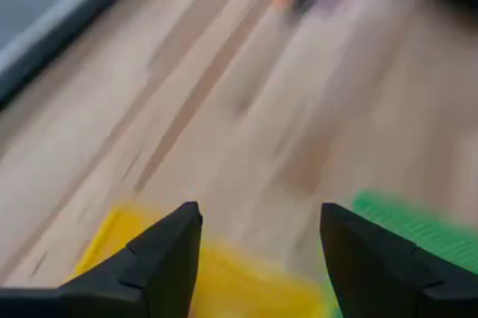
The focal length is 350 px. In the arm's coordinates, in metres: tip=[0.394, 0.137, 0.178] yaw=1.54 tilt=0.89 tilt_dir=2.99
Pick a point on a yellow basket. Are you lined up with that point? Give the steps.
Yellow basket: pixel (260, 309)
Going straight down, the gripper lands at: (212, 303)
Error right in the picture ≈ 0.035 m
Error up in the picture ≈ -0.004 m
Picture right, in the arm's axes = (cos(yaw), sin(yaw)) = (cos(1.54), sin(1.54)) = (0.031, 1.000)
Picture up, in the arm's axes = (-sin(yaw), cos(yaw)) = (-1.000, 0.031)
Move = error right · picture right + error up · picture up = 0.035 · (0.031, 1.000) + (-0.004) · (-1.000, 0.031) = (0.005, 0.035) m
Target = tip + move = (0.394, 0.137) + (0.005, 0.035) = (0.399, 0.172) m
Length of the move = √(0.005² + 0.035²) = 0.035 m
Lined up (within 0.02 m)? 0.035 ≥ 0.02, so no
